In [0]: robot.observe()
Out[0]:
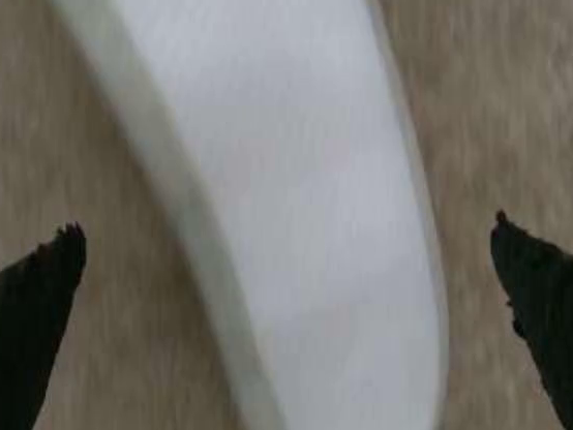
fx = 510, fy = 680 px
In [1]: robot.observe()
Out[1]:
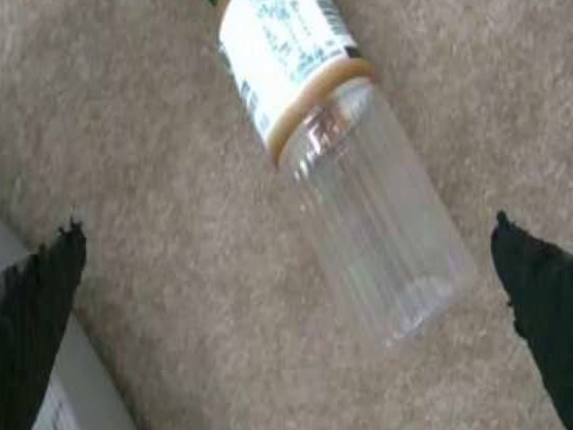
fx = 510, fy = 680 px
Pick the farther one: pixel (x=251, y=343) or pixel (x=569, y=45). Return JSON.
{"estimate": "pixel (x=251, y=343)"}
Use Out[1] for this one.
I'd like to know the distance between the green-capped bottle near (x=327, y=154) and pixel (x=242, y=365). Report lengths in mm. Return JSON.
{"estimate_mm": 104}
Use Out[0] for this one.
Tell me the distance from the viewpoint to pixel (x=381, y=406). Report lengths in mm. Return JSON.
{"estimate_mm": 163}
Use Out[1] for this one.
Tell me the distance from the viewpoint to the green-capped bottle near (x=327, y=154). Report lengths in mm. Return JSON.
{"estimate_mm": 220}
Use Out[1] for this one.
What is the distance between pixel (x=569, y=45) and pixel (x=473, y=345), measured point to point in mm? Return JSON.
{"estimate_mm": 106}
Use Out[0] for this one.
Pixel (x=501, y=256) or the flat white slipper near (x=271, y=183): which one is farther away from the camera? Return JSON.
{"estimate": "flat white slipper near (x=271, y=183)"}
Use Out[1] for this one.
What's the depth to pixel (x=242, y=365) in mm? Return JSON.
{"estimate_mm": 271}
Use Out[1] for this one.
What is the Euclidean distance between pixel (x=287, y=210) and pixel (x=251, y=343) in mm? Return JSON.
{"estimate_mm": 57}
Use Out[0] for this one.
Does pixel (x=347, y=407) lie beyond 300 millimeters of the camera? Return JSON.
{"estimate": false}
